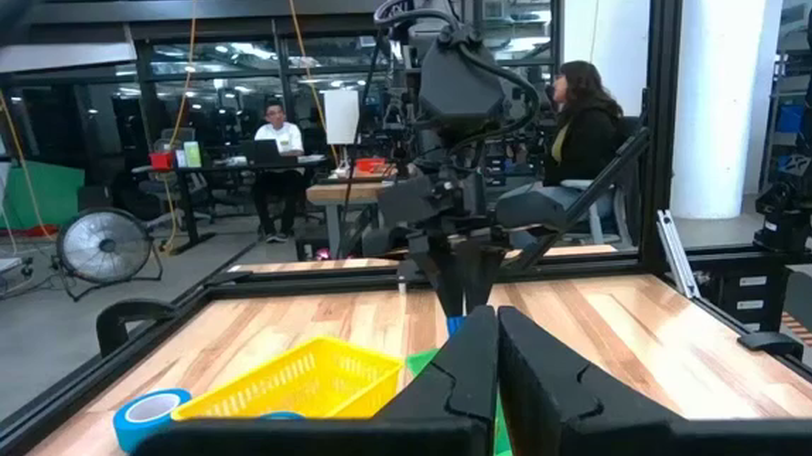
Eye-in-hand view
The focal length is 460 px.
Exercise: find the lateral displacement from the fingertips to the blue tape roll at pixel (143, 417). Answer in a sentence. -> The left/right displacement of the blue tape roll at pixel (143, 417) relative to the tool tip is 28.5 cm to the left.
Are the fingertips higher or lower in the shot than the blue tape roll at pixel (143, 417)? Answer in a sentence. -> The fingertips are higher in the shot.
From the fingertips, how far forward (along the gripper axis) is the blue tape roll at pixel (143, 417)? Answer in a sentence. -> For the fingertips to be even with the blue tape roll at pixel (143, 417), the arm must advance 22.5 cm.
